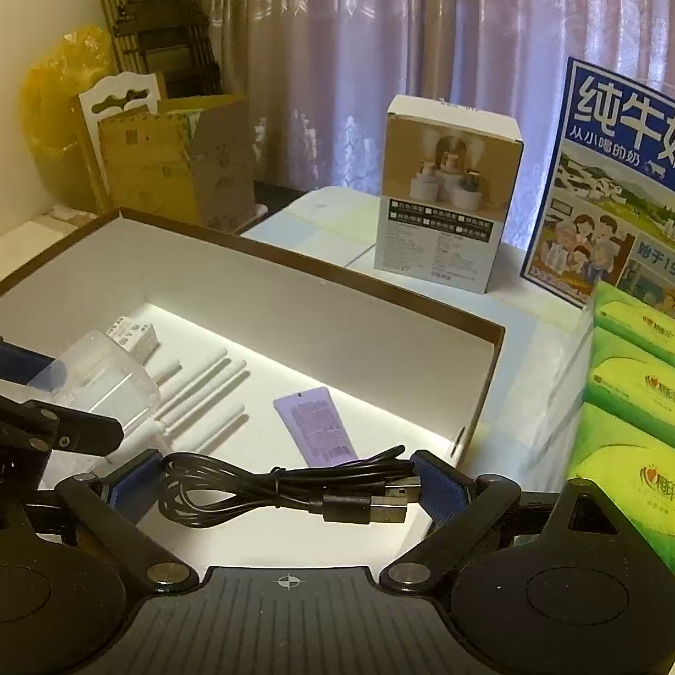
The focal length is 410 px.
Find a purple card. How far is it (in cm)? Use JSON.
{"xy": [309, 413], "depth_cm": 30.6}
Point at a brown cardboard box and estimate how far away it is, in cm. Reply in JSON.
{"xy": [180, 162], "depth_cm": 96.0}
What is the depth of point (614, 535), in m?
0.054
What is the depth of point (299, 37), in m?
1.198
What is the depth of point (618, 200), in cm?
30.1
